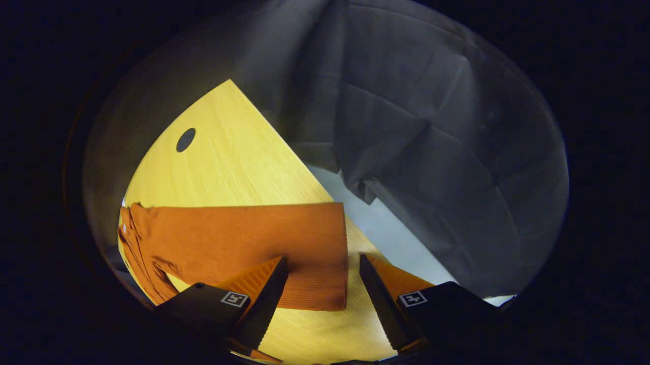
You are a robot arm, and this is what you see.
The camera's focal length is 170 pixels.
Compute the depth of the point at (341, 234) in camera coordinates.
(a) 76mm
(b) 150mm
(b)
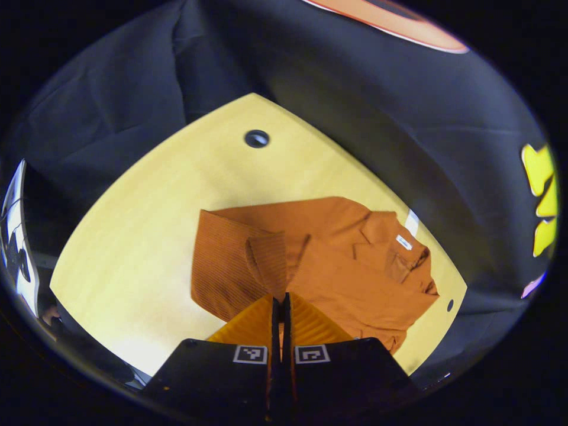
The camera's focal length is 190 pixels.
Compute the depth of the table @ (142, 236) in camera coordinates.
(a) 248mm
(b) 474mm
(a)
